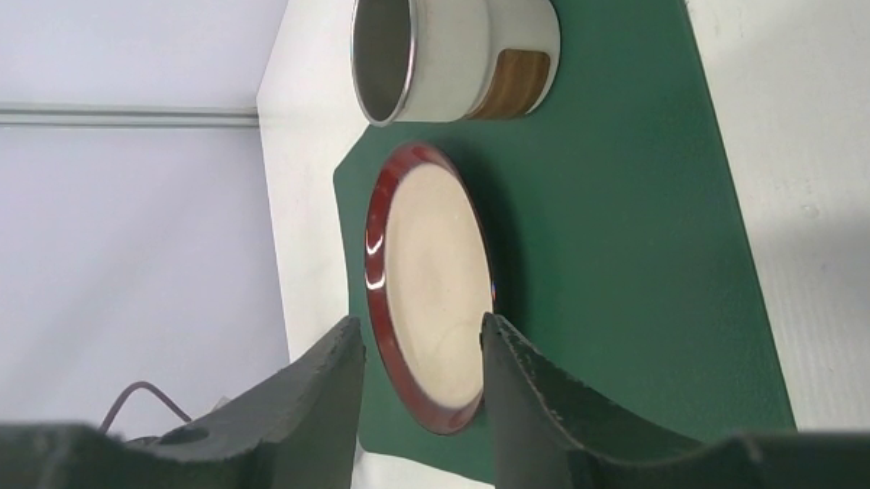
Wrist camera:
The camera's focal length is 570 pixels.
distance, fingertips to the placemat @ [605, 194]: 14 cm.
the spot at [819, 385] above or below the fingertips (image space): Below.
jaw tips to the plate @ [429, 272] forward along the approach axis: 17 cm.
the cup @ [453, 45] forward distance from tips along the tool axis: 14 cm.
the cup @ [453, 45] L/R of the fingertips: Right.
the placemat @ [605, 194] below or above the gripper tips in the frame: Above.
